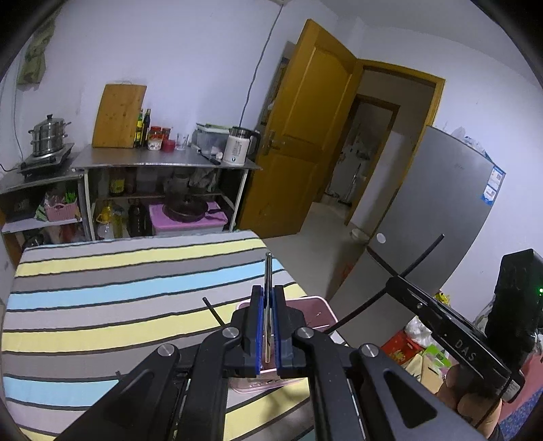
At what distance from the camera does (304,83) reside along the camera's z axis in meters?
1.197

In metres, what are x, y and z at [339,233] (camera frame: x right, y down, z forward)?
(0.961, -0.046, 2.713)

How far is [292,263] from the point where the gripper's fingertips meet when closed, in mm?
1730

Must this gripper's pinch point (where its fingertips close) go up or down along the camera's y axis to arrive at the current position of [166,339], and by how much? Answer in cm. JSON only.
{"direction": "down", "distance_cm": 15.0}

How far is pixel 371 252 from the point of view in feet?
3.553

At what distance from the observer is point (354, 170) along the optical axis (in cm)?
369.3

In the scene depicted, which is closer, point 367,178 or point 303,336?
point 303,336

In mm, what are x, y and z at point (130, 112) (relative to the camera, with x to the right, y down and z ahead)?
(-897, -808, 945)

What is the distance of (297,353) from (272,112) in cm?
148.6

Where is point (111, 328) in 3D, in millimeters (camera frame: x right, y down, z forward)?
(-289, 168, 276)

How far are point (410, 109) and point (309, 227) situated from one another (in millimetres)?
2207

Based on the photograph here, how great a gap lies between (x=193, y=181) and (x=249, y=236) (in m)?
0.987

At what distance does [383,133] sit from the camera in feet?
9.043

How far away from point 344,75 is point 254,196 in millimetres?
1356

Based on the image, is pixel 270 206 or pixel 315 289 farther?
pixel 270 206

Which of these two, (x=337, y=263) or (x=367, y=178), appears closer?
(x=337, y=263)

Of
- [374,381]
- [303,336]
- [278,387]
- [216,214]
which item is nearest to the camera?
[374,381]

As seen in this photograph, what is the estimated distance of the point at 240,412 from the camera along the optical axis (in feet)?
0.796

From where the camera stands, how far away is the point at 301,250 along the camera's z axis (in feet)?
6.782

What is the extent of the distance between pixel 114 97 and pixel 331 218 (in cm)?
302.6

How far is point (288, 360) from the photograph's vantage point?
0.222ft

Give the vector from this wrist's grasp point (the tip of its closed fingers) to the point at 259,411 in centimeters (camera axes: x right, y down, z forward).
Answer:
(-1.5, 25.0, 12.1)

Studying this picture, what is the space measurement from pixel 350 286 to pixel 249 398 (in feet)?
3.561

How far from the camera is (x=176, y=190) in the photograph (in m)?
1.392

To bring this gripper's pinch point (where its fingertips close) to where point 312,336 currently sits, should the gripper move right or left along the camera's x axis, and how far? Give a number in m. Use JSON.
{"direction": "right", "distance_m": 0.018}

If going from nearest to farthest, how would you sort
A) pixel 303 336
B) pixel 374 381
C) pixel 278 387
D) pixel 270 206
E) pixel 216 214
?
pixel 374 381 < pixel 303 336 < pixel 278 387 < pixel 216 214 < pixel 270 206

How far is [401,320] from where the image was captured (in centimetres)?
93.4
